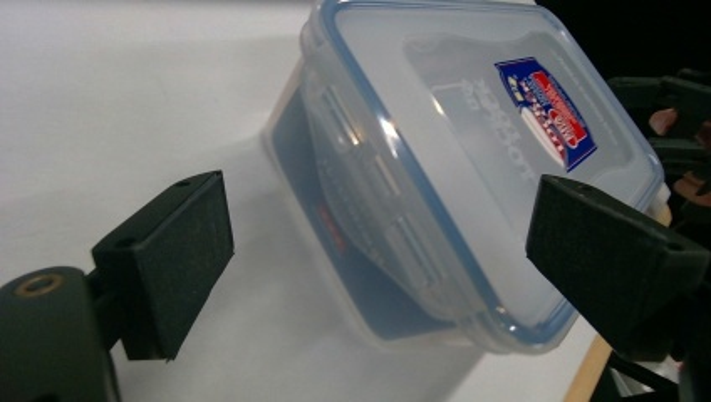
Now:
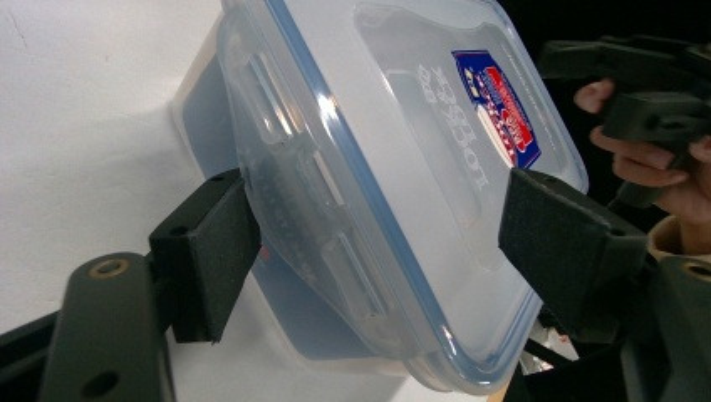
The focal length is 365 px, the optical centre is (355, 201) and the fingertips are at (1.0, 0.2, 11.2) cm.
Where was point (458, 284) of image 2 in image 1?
[508, 263]
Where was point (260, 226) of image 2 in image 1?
[339, 222]
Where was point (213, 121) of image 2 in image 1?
[297, 141]
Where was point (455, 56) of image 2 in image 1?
[498, 67]
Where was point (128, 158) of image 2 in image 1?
[234, 175]
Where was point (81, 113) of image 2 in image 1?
[202, 143]
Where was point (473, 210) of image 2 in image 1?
[518, 198]
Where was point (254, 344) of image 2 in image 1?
[334, 330]
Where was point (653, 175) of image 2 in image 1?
out of view
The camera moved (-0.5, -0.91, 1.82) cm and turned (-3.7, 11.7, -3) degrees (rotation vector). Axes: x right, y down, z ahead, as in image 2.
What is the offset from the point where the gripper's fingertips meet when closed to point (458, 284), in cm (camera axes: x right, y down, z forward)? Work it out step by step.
In image 1: (508, 263)
Lens distortion: small
Corrected for the turn = (508, 263) rotated by (3.7, -11.7, 3) degrees = (423, 241)
Shift in y = 241 - 284 = -43 px
Pixels from centre = 241 - 201 = 40 px
Depth = (focal length * move down - pixels from centre * move ahead) / shift = (365 * (-0.91) - 40 * 1.82) / (-43) = (-332.15 - 72.8) / (-43) = -404.95 / (-43) = 9.4 cm
Right of the camera = (x - centre x) * depth / focal length = (458 - 355) * 9.4 / 365 = 2.7 cm
Down from the camera = (y - centre y) * depth / focal length = (284 - 201) * 9.4 / 365 = 2.1 cm
From the fingertips = (right, down, depth) - fingertips = (2.7, 2.1, 9.4) - (1.0, 0.2, 11.2) = (1.7, 1.9, -1.8) cm
Between the fingers? maybe
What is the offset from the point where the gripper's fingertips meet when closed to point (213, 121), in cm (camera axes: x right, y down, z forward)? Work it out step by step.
In image 1: (297, 141)
Lens distortion: small
Corrected for the turn = (297, 141) rotated by (3.7, -11.7, 3) degrees = (220, 107)
Shift in y = 107 - 121 = -14 px
Pixels from centre = 107 - 201 = -94 px
Depth = (focal length * move down - pixels from centre * move ahead) / shift = (365 * (-0.91) - (-94) * 1.82) / (-14) = (-332.15 - (-171.08)) / (-14) = -161.07 / (-14) = 11.5 cm
Right of the camera = (x - centre x) * depth / focal length = (213 - 355) * 11.5 / 365 = -4.5 cm
Down from the camera = (y - centre y) * depth / focal length = (121 - 201) * 11.5 / 365 = -2.5 cm
From the fingertips = (right, down, depth) - fingertips = (-4.5, -2.5, 11.5) - (1.0, 0.2, 11.2) = (-5.5, -2.7, 0.3) cm
Between the fingers? no
